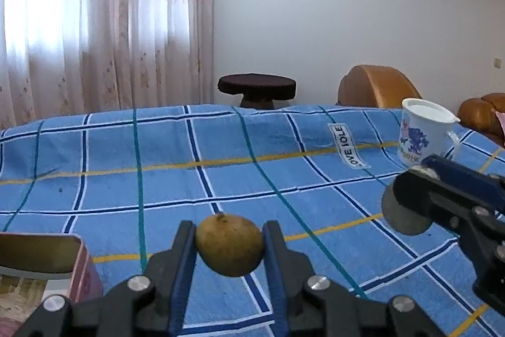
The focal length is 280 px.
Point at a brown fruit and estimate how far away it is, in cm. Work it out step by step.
Position in the image: (230, 246)
Edge pixels: (223, 275), (234, 215)
Size in the image = sqrt((234 - 223)**2 + (275 - 215)**2) = 61 px
Real size ~ 2.4 cm
Distance = focal length * real size / size in the image = 280 * 2.4 / 61 = 11.0 cm
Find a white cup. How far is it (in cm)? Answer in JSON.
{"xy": [427, 124], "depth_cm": 34.5}
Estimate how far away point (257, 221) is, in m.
0.274
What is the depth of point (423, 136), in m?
0.356
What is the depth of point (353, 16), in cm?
205.5
